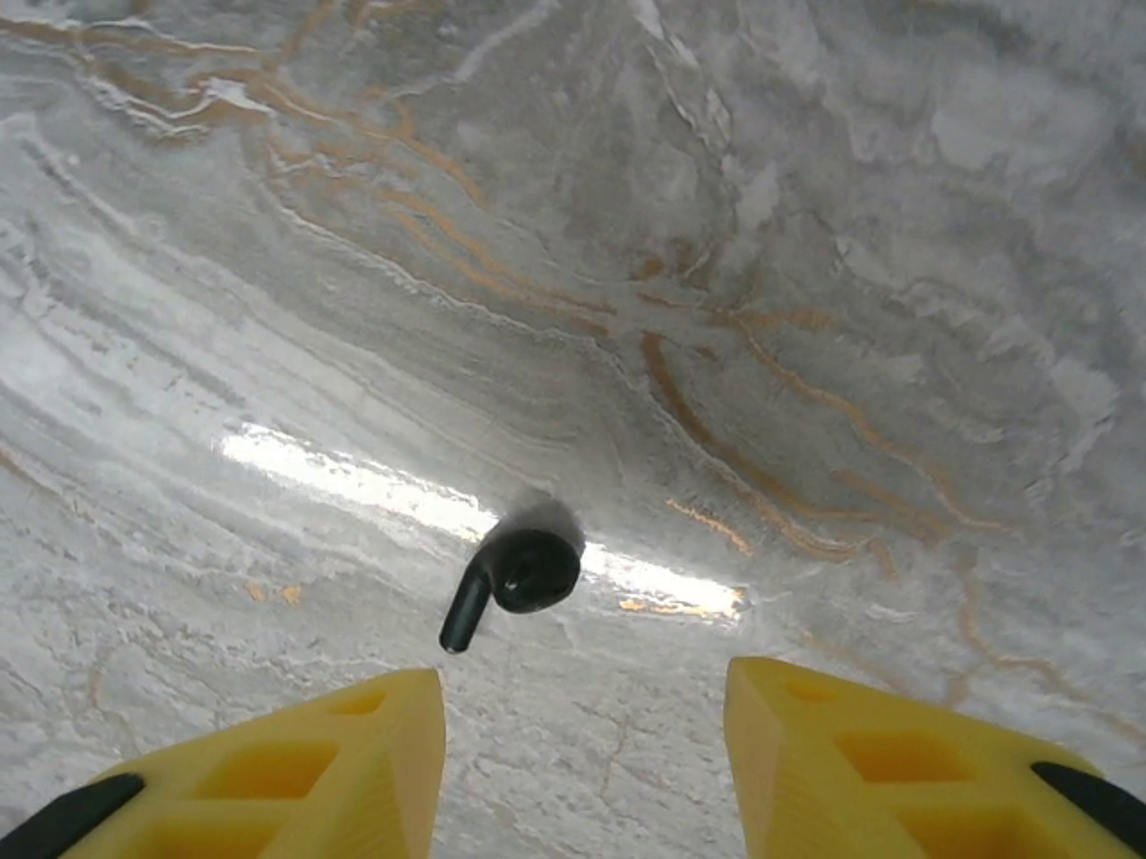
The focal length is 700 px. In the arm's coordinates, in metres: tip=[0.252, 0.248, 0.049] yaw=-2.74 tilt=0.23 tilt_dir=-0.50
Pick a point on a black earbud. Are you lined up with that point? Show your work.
Black earbud: at (527, 568)
Going straight down, the gripper lands at: (609, 569)
Offset right in the image ≈ -0.014 m
Offset up in the image ≈ 0.004 m
Image right, in the arm's axes = (cos(yaw), sin(yaw)) = (cos(-2.74), sin(-2.74)) = (-0.920, -0.391)
Image up, in the arm's axes = (-sin(yaw), cos(yaw)) = (0.391, -0.920)
Move = offset right * image right + offset up * image up = -0.014 * (-0.920, -0.391) + 0.004 * (0.391, -0.920) = (0.014, 0.002) m
Target = tip + move = (0.252, 0.248) + (0.014, 0.002) = (0.266, 0.250) m
Distance to move = sqrt(0.014^2 + 0.002^2) = 0.014 m
Lined up (within 0.02 m)? 0.014 < 0.02, so yes
